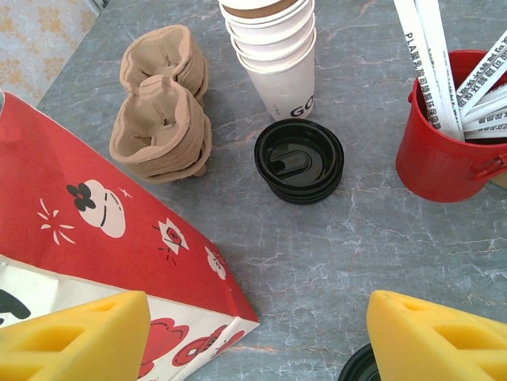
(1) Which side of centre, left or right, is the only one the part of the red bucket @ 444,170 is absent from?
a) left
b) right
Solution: a
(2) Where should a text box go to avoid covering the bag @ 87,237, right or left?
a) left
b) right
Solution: b
